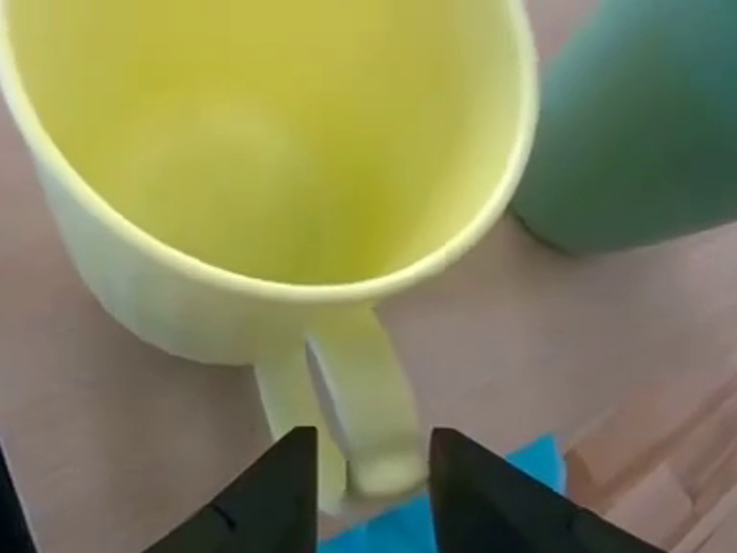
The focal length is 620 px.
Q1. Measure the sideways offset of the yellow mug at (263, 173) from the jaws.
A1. left: 2.7 cm

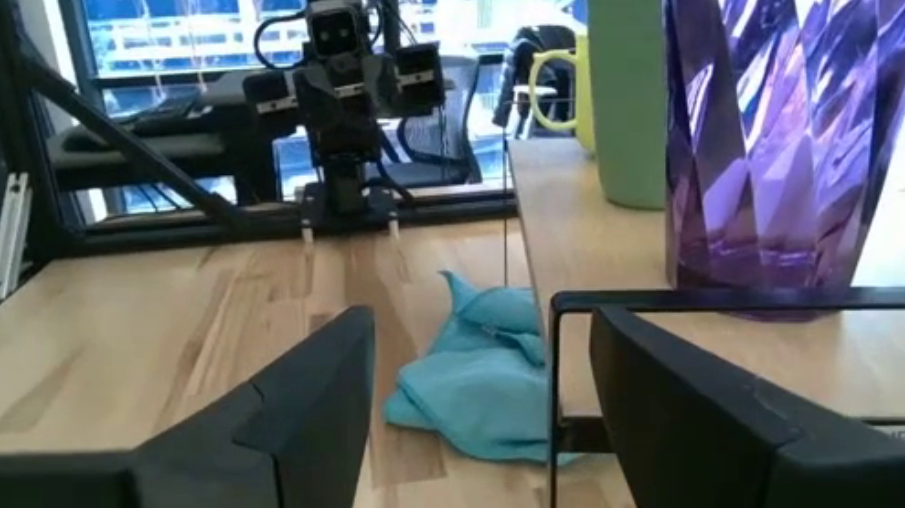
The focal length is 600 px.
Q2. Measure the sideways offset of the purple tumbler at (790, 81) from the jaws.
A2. right: 9.5 cm

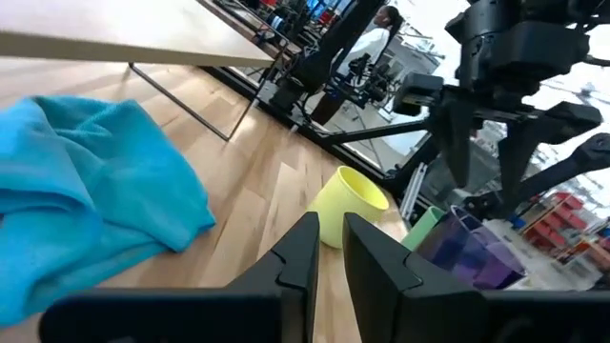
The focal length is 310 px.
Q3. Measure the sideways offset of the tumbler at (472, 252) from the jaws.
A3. right: 14.4 cm

